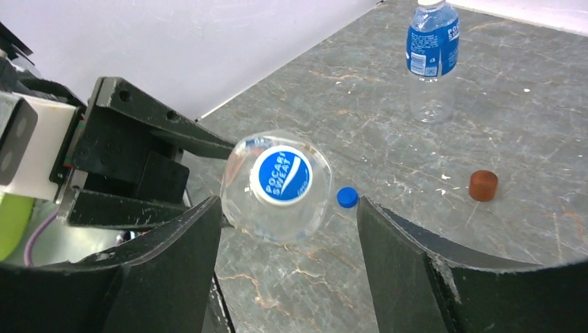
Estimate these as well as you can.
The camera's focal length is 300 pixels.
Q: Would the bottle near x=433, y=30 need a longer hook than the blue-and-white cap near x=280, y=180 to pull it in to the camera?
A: yes
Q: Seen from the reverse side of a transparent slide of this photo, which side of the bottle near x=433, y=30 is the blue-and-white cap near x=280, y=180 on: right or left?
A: right
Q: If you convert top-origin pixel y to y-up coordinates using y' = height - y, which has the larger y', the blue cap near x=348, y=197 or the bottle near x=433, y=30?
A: the bottle
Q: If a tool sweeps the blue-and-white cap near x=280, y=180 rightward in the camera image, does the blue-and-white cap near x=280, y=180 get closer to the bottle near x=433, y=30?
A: yes
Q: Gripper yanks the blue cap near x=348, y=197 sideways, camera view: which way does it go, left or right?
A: left
